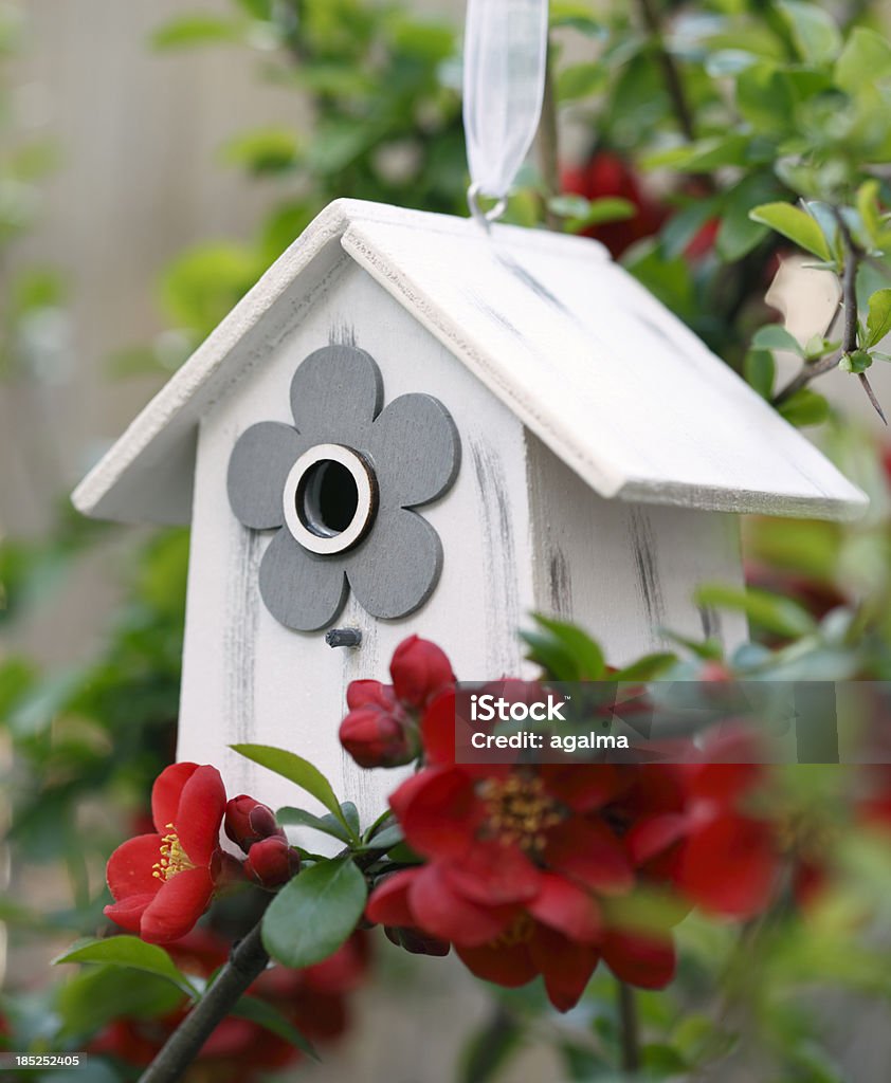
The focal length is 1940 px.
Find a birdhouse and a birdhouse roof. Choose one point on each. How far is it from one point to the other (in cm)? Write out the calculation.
Birdhouse: pixel (437, 471), depth ~ 39.9 cm
Birdhouse roof: pixel (513, 351), depth ~ 38.9 cm
Gap across the image ~ 2.8 cm
Depth gap = 39.9 - 38.9 = 1.0 cm
Straight-line distance = sqrt(gap across the image**2 + depth gap**2) = sqrt(2.8**2 + 1.0**2) = 3.0 cm
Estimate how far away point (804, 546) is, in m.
0.333
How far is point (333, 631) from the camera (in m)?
0.411
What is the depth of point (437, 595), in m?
0.398
